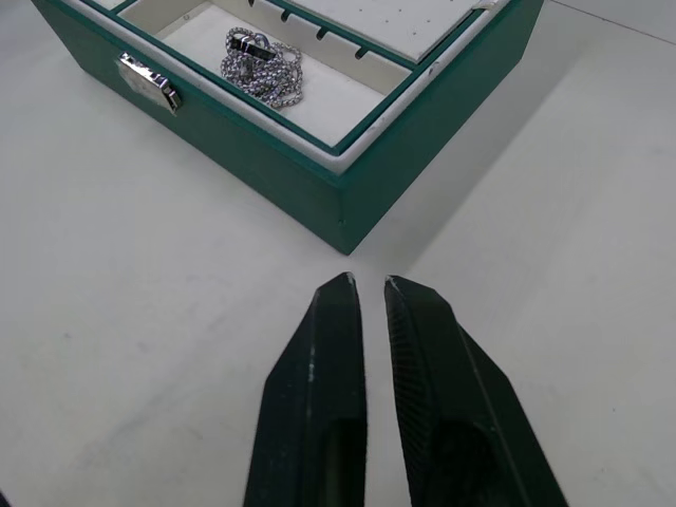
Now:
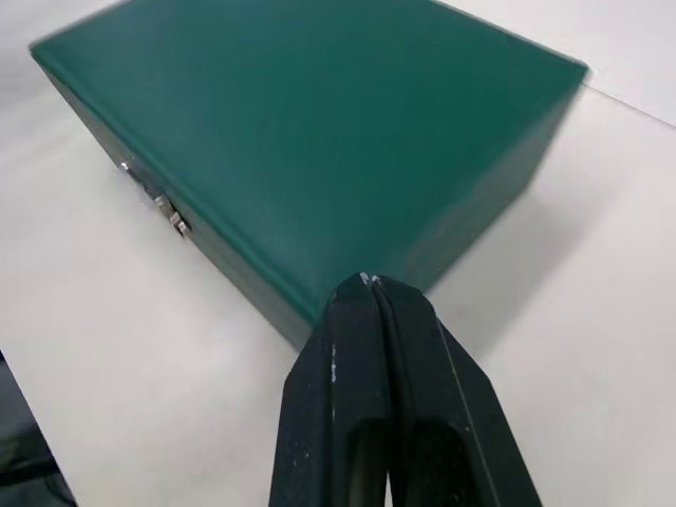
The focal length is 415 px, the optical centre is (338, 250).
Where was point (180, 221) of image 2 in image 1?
[173, 92]
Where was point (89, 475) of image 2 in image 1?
[117, 360]
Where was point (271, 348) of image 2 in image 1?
[285, 216]
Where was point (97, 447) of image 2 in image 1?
[120, 333]
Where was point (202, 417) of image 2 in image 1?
[225, 289]
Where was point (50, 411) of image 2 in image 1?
[63, 310]
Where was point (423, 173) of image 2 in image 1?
out of view
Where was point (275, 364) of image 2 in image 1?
[291, 230]
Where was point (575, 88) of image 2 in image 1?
out of view
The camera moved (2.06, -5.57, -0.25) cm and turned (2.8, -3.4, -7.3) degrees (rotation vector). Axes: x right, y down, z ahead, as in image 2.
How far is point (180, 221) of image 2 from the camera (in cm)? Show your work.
Same point in image 1: (173, 92)
Lens distortion: small
Corrected for the turn = (173, 92) rotated by (-2.8, 3.4, 7.3) degrees = (223, 100)
Shift in y = 100 − 221 = -121 px
Pixels from centre = 100 − 250 = -150 px
Depth = (focal length × move down − pixels from centre × move ahead) ÷ shift = (415 × (-5.57) − (-150) × (-0.25)) ÷ (-121) = (-2311.55 − 37.5) ÷ (-121) = -2349.05 ÷ (-121) = 19.4 cm
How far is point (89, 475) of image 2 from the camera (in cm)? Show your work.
Same point in image 1: (117, 360)
Lens distortion: small
Corrected for the turn = (117, 360) rotated by (-2.8, 3.4, 7.3) degrees = (132, 351)
Shift in y = 351 − 475 = -124 px
Pixels from centre = 351 − 250 = 101 px
Depth = (focal length × move down − pixels from centre × move ahead) ÷ shift = (415 × (-5.57) − 101 × (-0.25)) ÷ (-124) = (-2311.55 − (-25.25)) ÷ (-124) = -2286.3 ÷ (-124) = 18.4 cm
